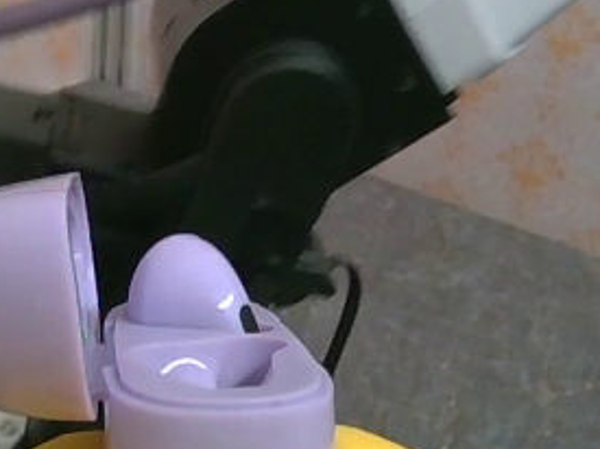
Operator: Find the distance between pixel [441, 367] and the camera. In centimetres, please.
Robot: 55.8 centimetres.
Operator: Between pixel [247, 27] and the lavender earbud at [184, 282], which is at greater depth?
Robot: Pixel [247, 27].
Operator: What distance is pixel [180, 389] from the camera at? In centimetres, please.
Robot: 7.2 centimetres.
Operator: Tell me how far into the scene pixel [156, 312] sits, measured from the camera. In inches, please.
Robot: 3.5 inches.
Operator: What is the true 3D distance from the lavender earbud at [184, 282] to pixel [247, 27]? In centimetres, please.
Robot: 11.8 centimetres.
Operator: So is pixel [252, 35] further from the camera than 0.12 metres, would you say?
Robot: Yes.
